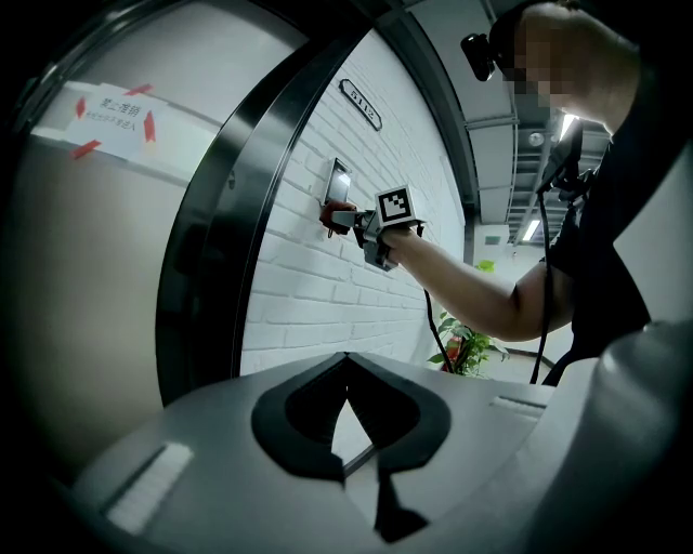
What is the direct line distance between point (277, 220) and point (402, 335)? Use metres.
approx. 0.881m

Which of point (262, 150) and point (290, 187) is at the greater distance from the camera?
point (290, 187)

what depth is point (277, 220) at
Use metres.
approx. 0.333m

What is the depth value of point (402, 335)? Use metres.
approx. 0.900m

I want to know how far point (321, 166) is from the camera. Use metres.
approx. 0.398m

